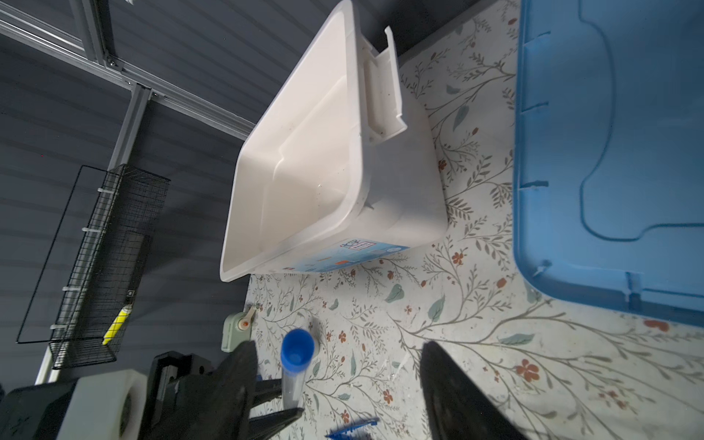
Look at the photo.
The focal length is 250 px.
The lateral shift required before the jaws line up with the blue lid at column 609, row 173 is 21.4cm to the right.
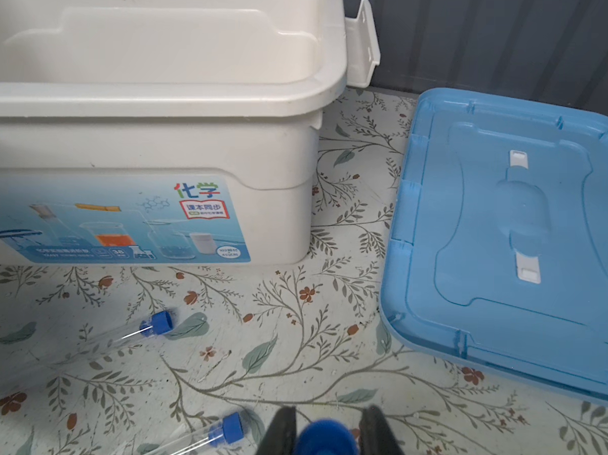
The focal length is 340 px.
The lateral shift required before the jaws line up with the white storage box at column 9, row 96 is 14.0cm to the left.
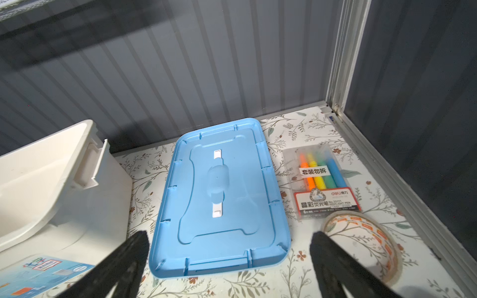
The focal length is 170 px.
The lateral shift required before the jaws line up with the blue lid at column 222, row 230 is 1.0cm to the left.
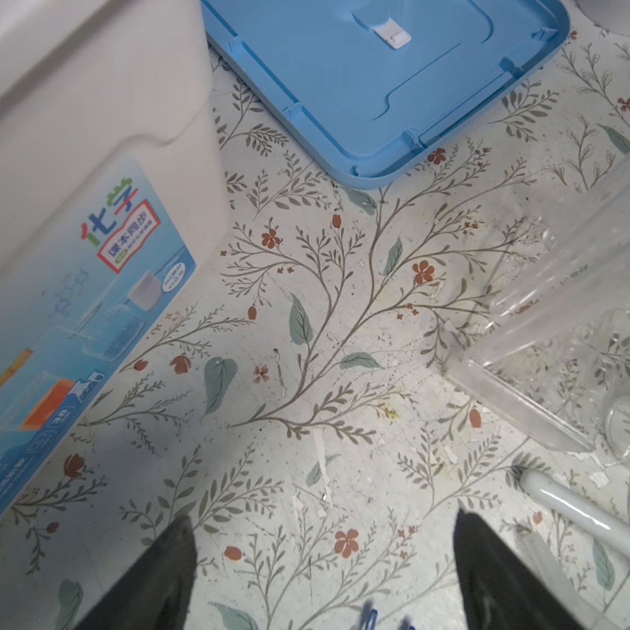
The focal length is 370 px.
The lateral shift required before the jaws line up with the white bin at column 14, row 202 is 8.5cm to the left.
